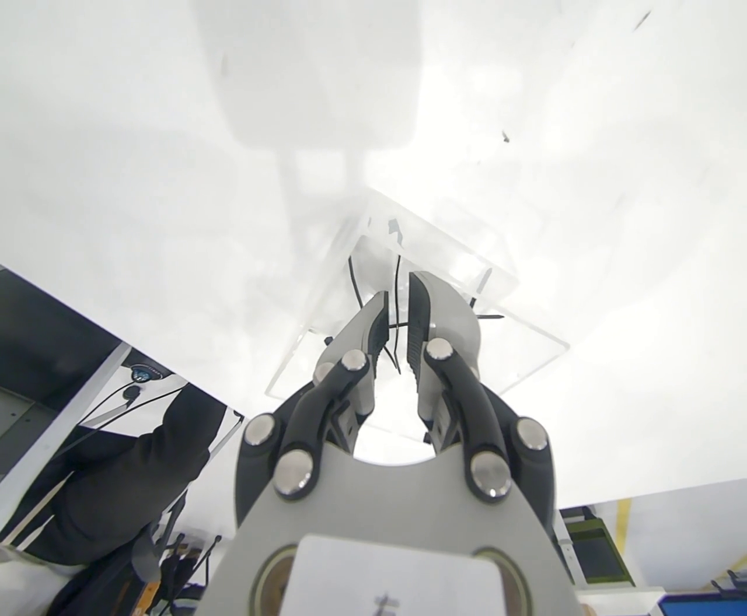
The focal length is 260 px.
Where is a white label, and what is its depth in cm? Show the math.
Location: (335, 576)
Opposite edges: (290, 575), (499, 575)
Apparent size = 499 - 290 = 209 px
Real size ~ 3.5 cm
Depth = focal length * real size / apparent size = 260 * 3.5 / 209 = 4.4 cm
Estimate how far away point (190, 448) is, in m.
0.642
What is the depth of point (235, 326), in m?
0.152
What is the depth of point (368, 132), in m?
0.098
